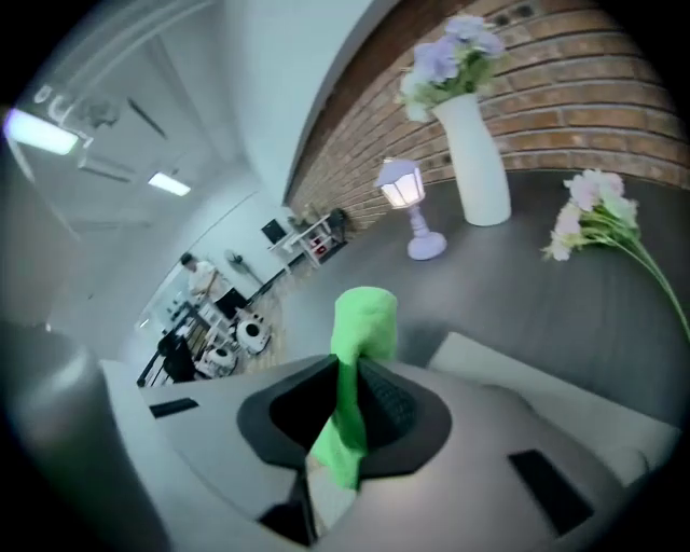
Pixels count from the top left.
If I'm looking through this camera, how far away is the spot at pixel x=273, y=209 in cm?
373 centimetres
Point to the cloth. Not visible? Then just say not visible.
x=361, y=322
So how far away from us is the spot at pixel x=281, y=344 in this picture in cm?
175 centimetres
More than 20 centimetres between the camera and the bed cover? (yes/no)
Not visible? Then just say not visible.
not visible
